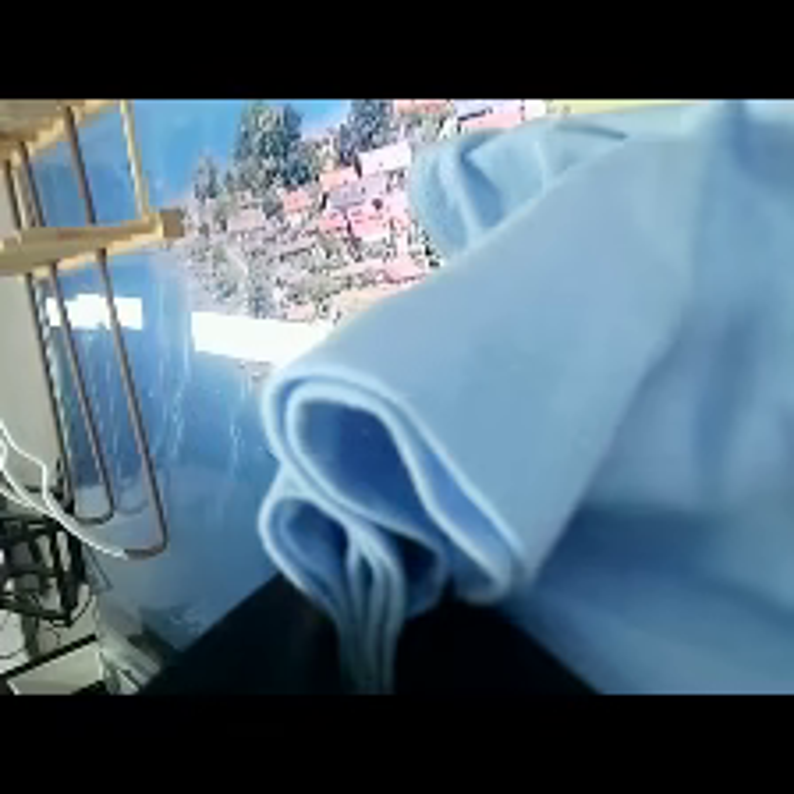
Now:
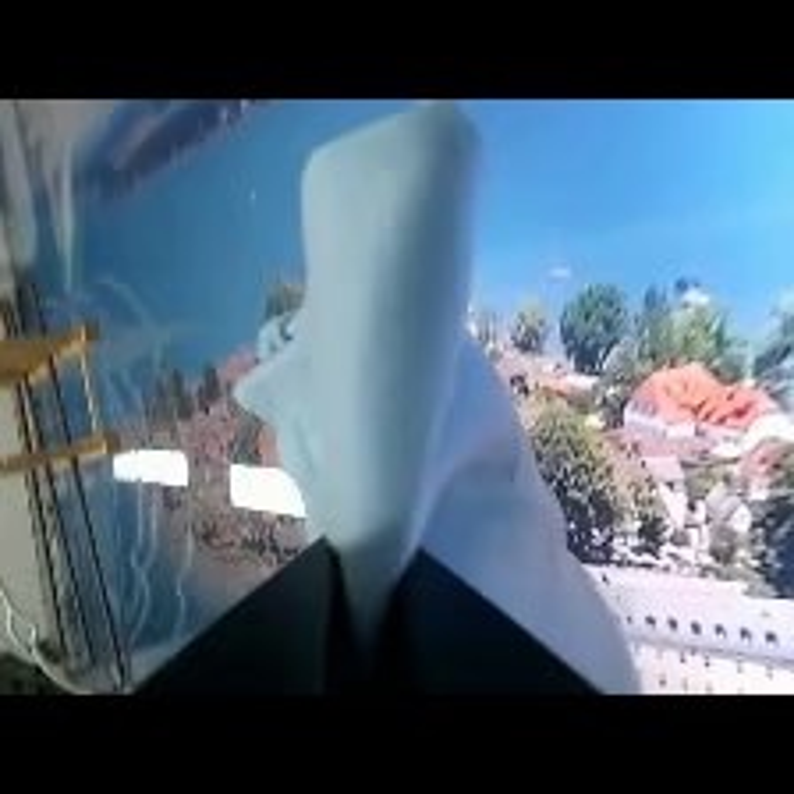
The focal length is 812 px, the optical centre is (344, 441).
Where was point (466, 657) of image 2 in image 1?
on the gripper
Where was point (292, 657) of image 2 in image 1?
on the gripper
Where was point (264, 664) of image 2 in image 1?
on the gripper
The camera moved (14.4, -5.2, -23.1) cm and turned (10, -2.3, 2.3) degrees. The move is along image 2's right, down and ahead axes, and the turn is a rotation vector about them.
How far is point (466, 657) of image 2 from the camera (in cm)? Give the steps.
Same point in image 1: it moves with the camera, so can't triangulate
Depth: about 10.7 cm
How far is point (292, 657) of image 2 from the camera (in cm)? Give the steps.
Same point in image 1: it moves with the camera, so can't triangulate
Depth: about 10.7 cm
